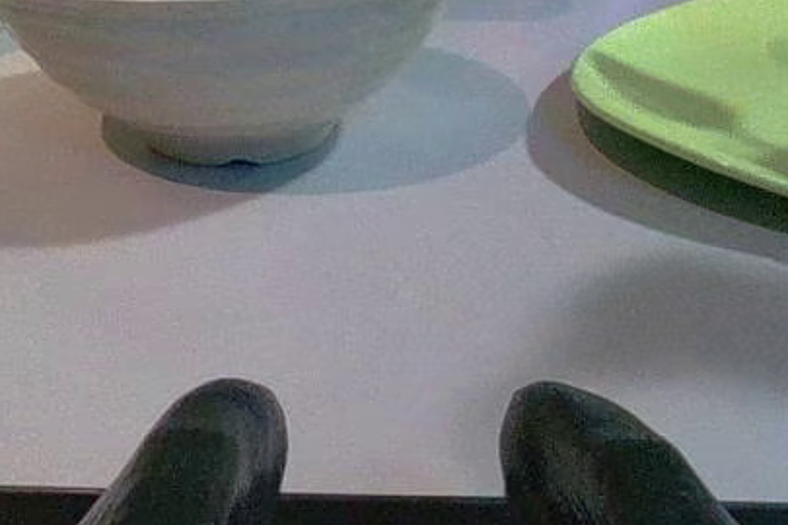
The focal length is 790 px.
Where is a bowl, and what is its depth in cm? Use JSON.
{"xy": [214, 20], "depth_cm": 20.0}
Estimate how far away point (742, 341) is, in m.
0.20
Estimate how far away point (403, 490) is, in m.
0.17
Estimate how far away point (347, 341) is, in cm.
20.6
